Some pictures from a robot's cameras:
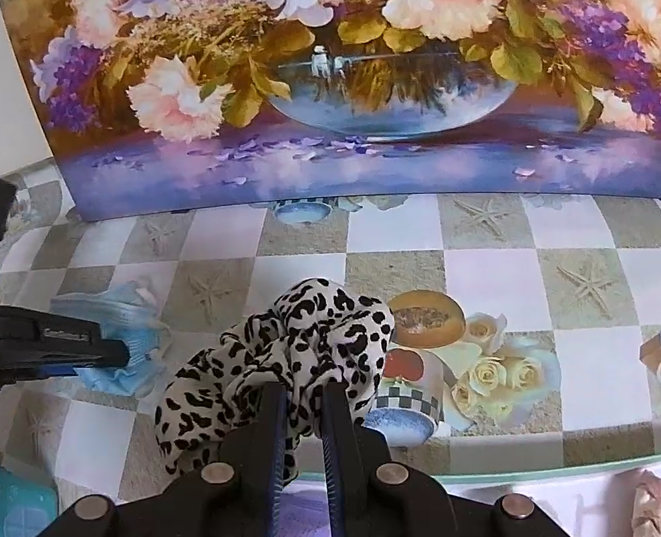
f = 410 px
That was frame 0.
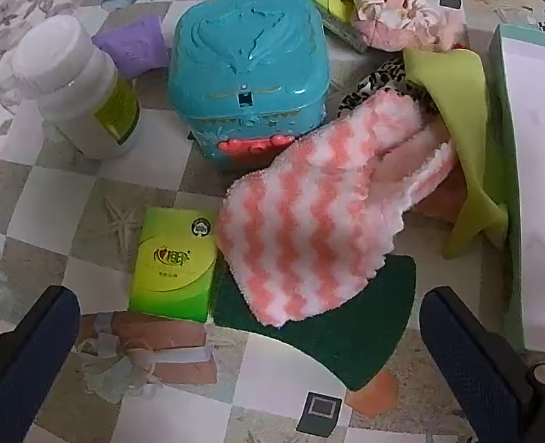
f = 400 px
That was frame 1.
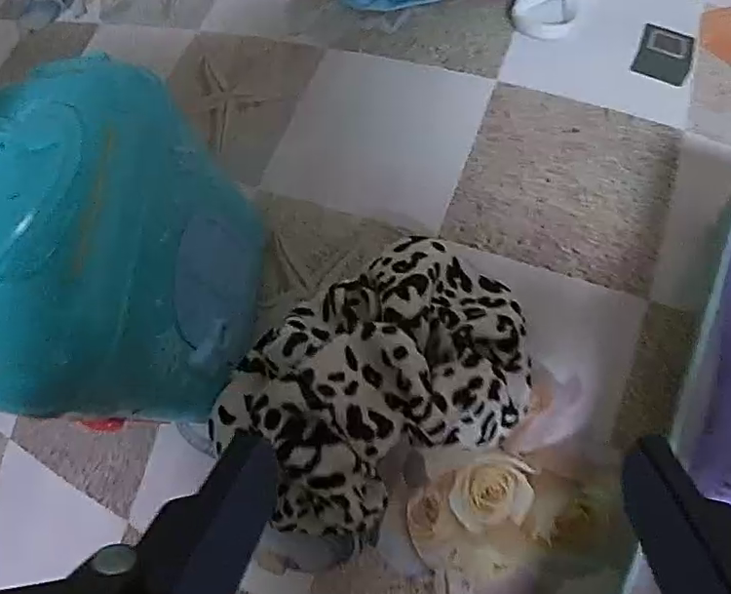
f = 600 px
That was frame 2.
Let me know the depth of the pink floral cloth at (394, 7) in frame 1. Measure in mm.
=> 240 mm.
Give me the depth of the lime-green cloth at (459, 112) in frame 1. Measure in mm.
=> 201 mm.
